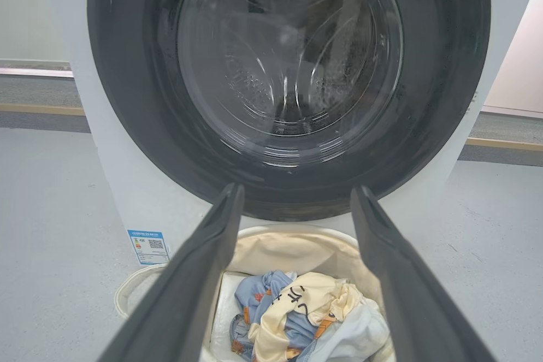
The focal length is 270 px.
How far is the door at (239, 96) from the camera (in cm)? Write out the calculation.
True span ≈ 47.2 cm
Opposite edges: (107, 96), (471, 96)
Apparent span = 471 - 107 = 364 px
Depth = focal length × true span / apparent span = 270 × 47.2 / 364 = 35.0 cm
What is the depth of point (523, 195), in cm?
100.6
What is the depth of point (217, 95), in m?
0.410
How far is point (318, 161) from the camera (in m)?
0.439
